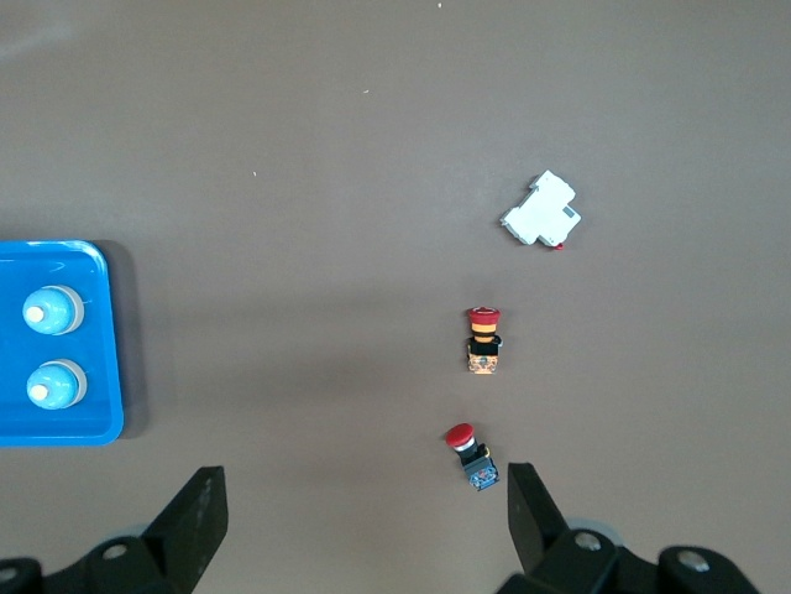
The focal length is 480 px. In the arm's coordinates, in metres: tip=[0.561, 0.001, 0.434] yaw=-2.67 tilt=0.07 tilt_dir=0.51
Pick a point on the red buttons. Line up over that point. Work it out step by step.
Red buttons: at (482, 340)
Where the gripper would land: (411, 305)
Error right in the image ≈ 0.086 m
Error up in the image ≈ -0.040 m
Image right, in the arm's axes = (cos(yaw), sin(yaw)) = (cos(-2.67), sin(-2.67)) = (-0.891, -0.454)
Image up, in the arm's axes = (-sin(yaw), cos(yaw)) = (0.454, -0.891)
Move = error right × image right + error up × image up = 0.086 × (-0.891, -0.454) + (-0.040) × (0.454, -0.891) = (-0.095, -0.003) m
New position = tip + move = (0.561, 0.001) + (-0.095, -0.003) = (0.466, -0.002) m
Length of the move = √((-0.095)² + (-0.003)²) = 0.095 m
Lined up before moving (within 0.02 m)? 0.095 ≥ 0.02, so no
